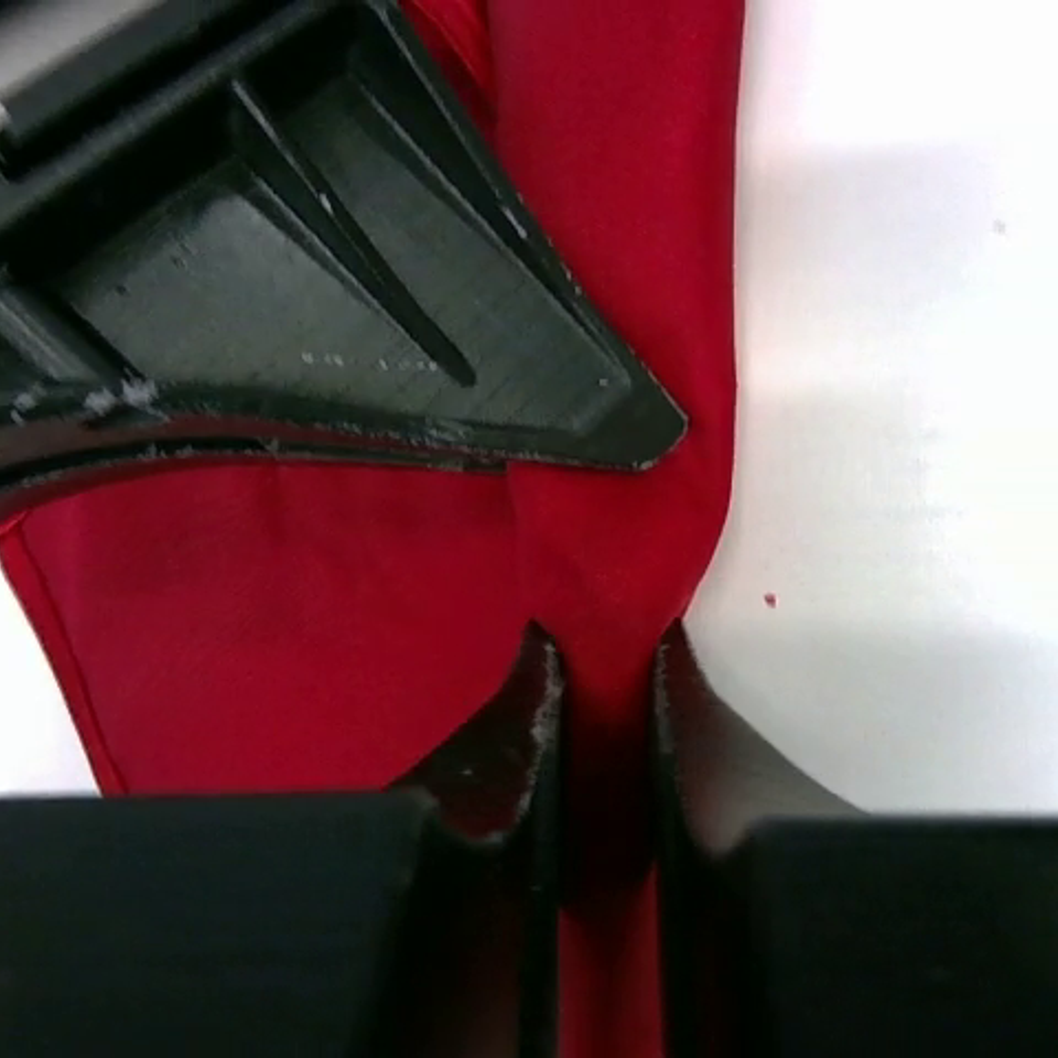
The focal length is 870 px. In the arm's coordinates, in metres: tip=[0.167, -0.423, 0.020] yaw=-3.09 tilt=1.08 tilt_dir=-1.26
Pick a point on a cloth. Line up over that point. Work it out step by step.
Cloth: pixel (267, 627)
Where the gripper would land: (637, 641)
Offset right in the image: about -0.092 m
Offset up in the image: about 0.005 m
Image right, in the arm's axes = (cos(yaw), sin(yaw)) = (cos(-3.09), sin(-3.09)) = (-0.999, -0.052)
Image up, in the arm's axes = (-sin(yaw), cos(yaw)) = (0.052, -0.999)
Move = offset right * image right + offset up * image up = -0.092 * (-0.999, -0.052) + 0.005 * (0.052, -0.999) = (0.092, 0.000) m
Goal = tip + move = (0.167, -0.423) + (0.092, 0.000) = (0.259, -0.423) m
Length of the move = sqrt(0.092^2 + 0.000^2) = 0.092 m
Lined up to begin with (within 0.02 m)? 0.092 >= 0.02, so no
